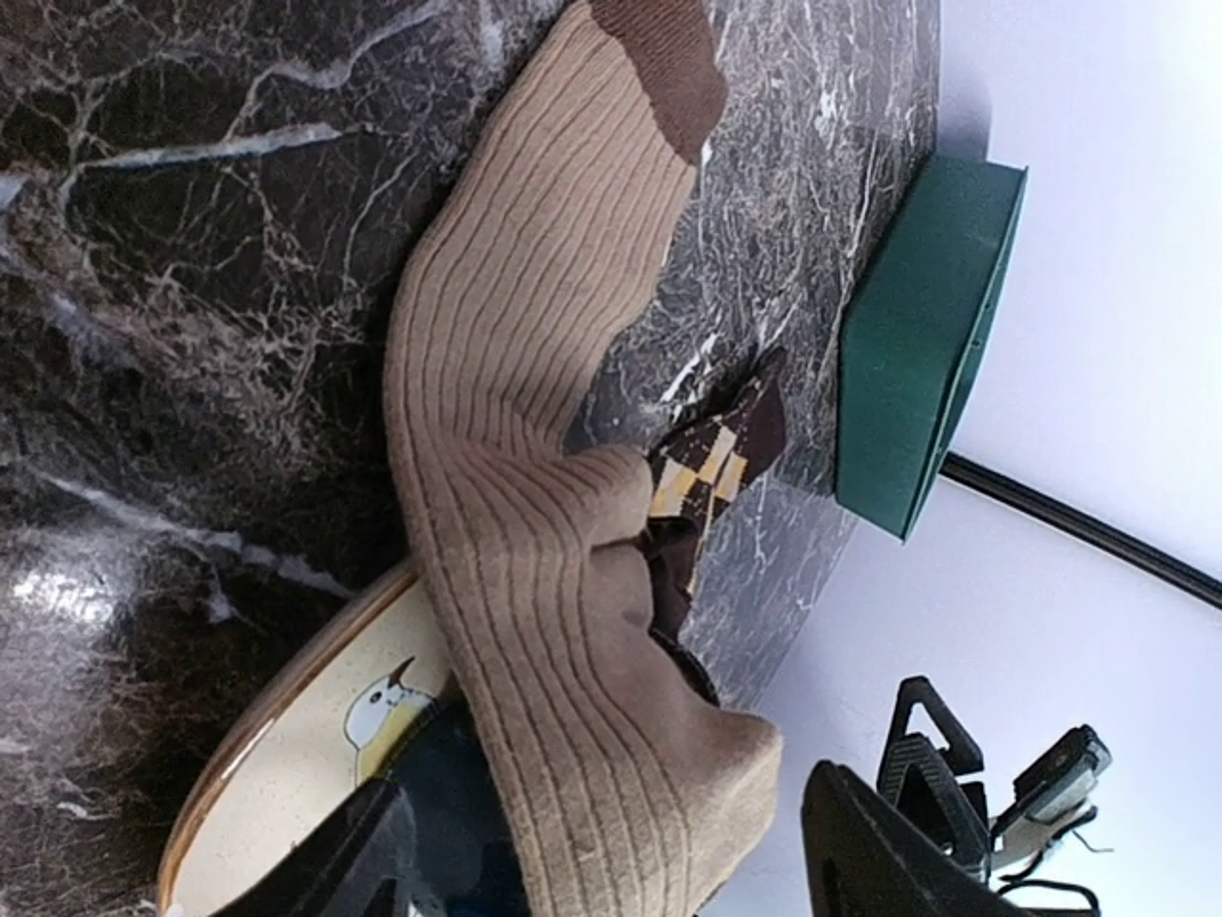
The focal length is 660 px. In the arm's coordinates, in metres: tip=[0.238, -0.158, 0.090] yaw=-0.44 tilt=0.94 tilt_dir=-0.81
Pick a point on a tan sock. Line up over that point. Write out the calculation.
Tan sock: pixel (638, 788)
Going straight down, the gripper lands at: (467, 699)
Offset right in the picture ≈ 0.012 m
Offset up in the picture ≈ -0.024 m
Picture right, in the arm's axes = (cos(yaw), sin(yaw)) = (cos(-0.44), sin(-0.44)) = (0.905, -0.426)
Picture up, in the arm's axes = (-sin(yaw), cos(yaw)) = (0.426, 0.905)
Move = offset right * picture right + offset up * picture up = 0.012 * (0.905, -0.426) + (-0.024) * (0.426, 0.905) = (0.001, -0.027) m
New position = tip + move = (0.238, -0.158) + (0.001, -0.027) = (0.239, -0.185) m
Distance to move = sqrt(0.001^2 + (-0.027)^2) = 0.027 m
Lined up before moving (within 0.02 m)? 0.027 >= 0.02, so no
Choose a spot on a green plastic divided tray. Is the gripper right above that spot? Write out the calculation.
Green plastic divided tray: pixel (923, 306)
Going straight down, the gripper lands at: (467, 699)
Offset right in the picture ≈ 0.366 m
Offset up in the picture ≈ -0.074 m, ignoring height (the point only appears above the landing spot because of the viewpoint)
Picture right, in the arm's axes = (cos(yaw), sin(yaw)) = (cos(-0.44), sin(-0.44)) = (0.905, -0.426)
Picture up, in the arm's axes = (-sin(yaw), cos(yaw)) = (0.426, 0.905)
Move = offset right * picture right + offset up * picture up = 0.366 * (0.905, -0.426) + (-0.074) * (0.426, 0.905) = (0.300, -0.223) m
New position = tip + move = (0.238, -0.158) + (0.300, -0.223) = (0.538, -0.381) m
Distance to move = sqrt(0.300^2 + (-0.223)^2) = 0.374 m
Lined up (within 0.02 m)? 0.374 >= 0.02, so no
